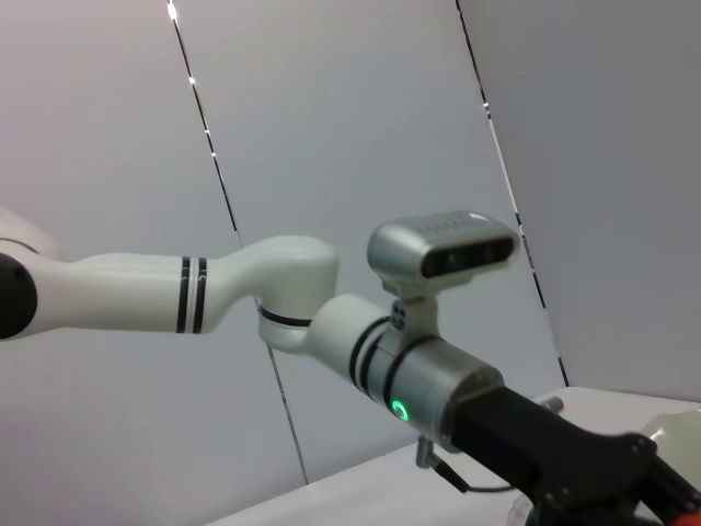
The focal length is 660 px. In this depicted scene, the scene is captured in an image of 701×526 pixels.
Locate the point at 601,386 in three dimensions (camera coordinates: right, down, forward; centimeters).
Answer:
(33.4, 16.7, 91.6)

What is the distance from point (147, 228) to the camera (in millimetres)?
855

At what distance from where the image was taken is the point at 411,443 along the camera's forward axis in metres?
0.94

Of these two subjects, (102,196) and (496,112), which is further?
(496,112)

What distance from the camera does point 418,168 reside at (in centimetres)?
95.2

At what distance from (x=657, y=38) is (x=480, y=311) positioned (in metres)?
0.43

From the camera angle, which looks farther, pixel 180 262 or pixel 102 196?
pixel 102 196

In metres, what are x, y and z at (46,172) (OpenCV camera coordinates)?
(-0.384, -0.113, 0.826)

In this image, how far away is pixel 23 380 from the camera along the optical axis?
807 mm

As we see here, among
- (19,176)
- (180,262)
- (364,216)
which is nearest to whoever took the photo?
(180,262)

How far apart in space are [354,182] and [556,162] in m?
0.27

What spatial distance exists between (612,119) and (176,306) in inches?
21.03

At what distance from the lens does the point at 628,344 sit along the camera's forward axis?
2.769ft

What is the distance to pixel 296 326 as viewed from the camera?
1.849 ft

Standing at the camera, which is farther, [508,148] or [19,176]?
[508,148]

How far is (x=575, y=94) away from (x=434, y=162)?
0.22 meters

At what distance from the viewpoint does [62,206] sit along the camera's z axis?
829 millimetres

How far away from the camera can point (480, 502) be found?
0.66 meters

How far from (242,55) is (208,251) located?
0.27 m

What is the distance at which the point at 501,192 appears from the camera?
38.70 inches

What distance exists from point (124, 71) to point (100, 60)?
0.03 metres

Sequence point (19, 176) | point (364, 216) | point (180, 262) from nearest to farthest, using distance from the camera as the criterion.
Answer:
point (180, 262), point (19, 176), point (364, 216)

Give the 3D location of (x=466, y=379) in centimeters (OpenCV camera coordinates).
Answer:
(7.2, 7.6, 44.0)
